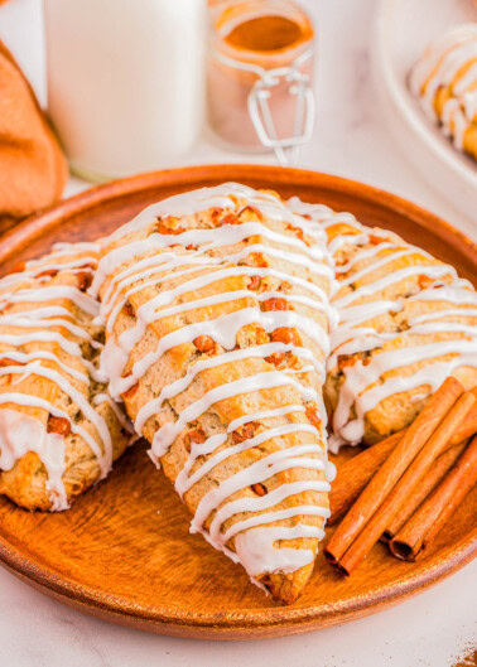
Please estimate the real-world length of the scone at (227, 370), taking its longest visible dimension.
11.5 cm.
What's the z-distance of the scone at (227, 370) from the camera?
36.4 cm.
